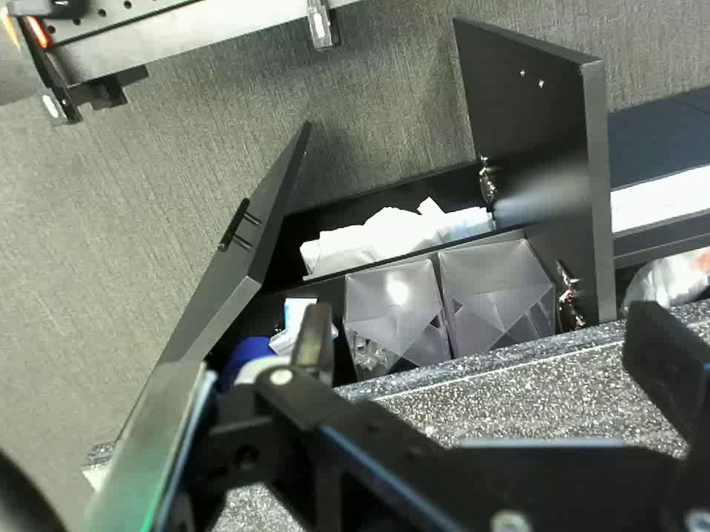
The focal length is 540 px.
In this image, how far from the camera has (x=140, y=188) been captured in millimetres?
1377

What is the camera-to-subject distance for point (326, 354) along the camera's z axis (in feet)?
0.424

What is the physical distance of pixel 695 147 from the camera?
0.913 metres

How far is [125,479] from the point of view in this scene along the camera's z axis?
0.084 m

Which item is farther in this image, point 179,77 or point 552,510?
point 179,77

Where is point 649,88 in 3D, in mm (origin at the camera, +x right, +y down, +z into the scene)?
(680, -411, 1217)

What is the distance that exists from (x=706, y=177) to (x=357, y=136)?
0.751 meters

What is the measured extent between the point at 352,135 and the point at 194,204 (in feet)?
1.435

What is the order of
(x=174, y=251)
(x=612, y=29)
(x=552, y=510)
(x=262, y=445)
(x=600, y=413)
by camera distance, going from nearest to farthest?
(x=552, y=510), (x=262, y=445), (x=600, y=413), (x=612, y=29), (x=174, y=251)

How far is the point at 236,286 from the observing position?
582mm

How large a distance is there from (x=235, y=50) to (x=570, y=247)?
0.909 metres

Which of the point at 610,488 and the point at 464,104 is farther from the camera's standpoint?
the point at 464,104

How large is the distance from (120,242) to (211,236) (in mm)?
237

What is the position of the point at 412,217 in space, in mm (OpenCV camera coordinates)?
(127, -107, 1188)

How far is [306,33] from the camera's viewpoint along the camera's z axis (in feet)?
3.950

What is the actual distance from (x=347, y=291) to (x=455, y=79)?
0.624m

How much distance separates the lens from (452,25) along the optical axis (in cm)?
117.7

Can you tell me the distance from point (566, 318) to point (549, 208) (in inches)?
5.66

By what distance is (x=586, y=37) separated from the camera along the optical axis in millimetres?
1175

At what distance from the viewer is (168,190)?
1.378m

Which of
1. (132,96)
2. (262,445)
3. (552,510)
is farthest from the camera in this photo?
(132,96)

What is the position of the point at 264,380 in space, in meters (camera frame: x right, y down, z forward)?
(-0.019, 0.025, 0.117)

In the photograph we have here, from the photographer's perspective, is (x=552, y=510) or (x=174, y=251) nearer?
(x=552, y=510)
